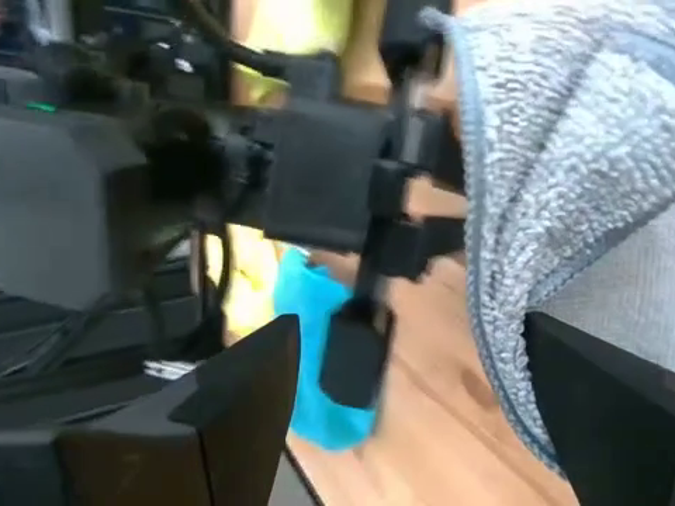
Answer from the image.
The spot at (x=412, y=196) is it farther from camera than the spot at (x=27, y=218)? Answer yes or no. Yes.
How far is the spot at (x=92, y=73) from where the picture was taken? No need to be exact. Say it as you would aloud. Fourteen centimetres.
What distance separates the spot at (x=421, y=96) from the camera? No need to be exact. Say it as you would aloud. Twenty centimetres.
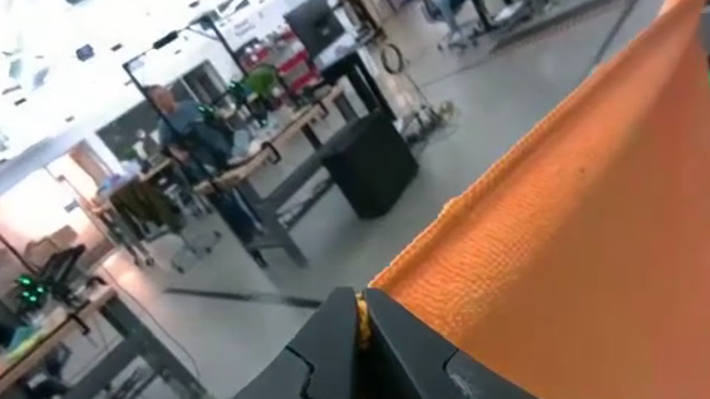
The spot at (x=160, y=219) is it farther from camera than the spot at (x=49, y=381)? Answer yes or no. Yes.
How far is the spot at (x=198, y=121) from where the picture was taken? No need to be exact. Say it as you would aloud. Three hundred sixty-eight centimetres.
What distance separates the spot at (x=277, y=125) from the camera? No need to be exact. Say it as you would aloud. Three hundred eighty-nine centimetres.
